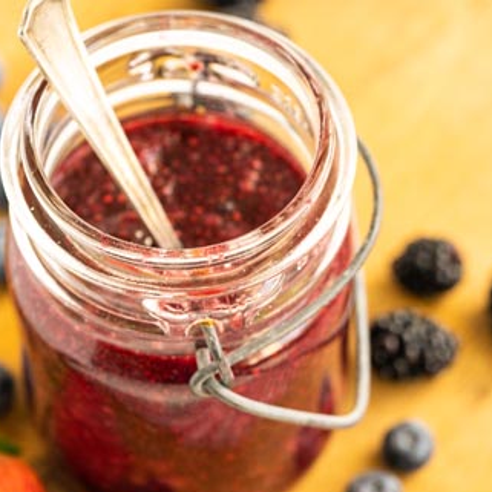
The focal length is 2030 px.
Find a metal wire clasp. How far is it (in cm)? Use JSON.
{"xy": [221, 362], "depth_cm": 42.4}
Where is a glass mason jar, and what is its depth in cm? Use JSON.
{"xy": [190, 293], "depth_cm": 42.0}
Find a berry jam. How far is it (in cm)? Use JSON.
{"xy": [149, 383], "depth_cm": 44.4}
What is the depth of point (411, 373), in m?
0.515
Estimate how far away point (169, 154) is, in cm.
47.4
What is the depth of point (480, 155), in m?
0.547
